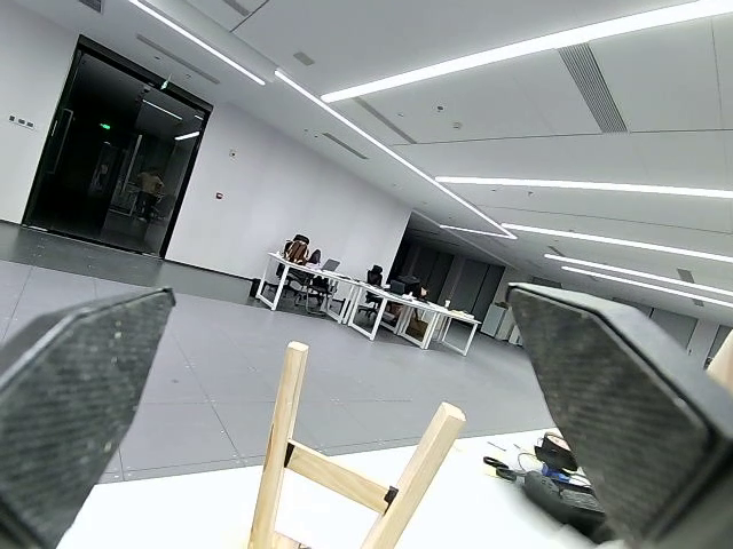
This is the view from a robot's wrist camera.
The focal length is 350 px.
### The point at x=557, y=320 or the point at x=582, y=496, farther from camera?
The point at x=582, y=496

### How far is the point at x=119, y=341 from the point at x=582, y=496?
35 in

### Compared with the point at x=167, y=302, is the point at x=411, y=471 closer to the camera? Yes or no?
No

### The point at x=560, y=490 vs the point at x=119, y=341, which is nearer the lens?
The point at x=119, y=341

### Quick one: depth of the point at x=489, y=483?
30 in

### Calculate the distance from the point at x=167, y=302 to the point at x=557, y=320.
4 in

